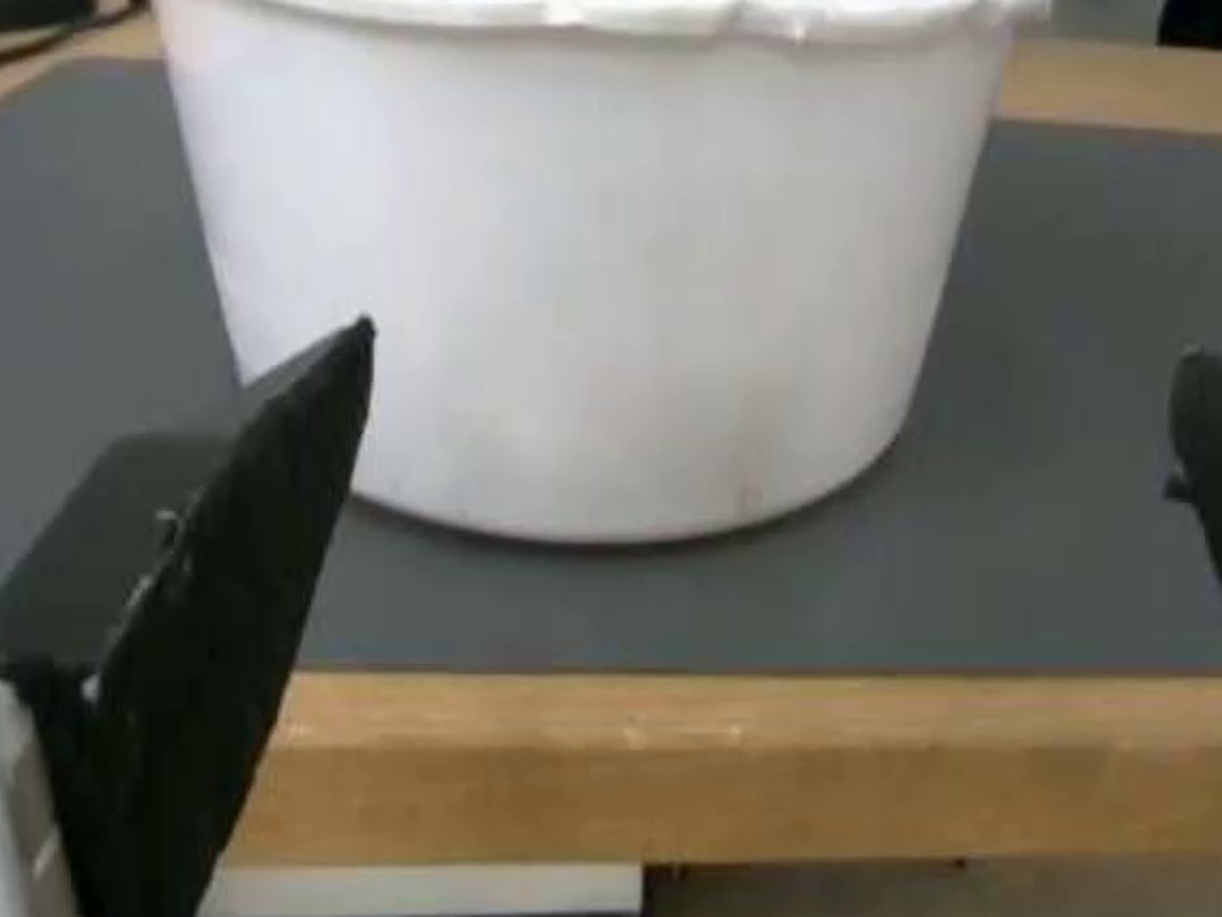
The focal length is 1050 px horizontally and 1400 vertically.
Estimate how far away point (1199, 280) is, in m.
0.406
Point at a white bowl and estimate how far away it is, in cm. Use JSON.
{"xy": [628, 142], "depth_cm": 19.6}
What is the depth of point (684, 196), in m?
0.203
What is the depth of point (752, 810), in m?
0.203
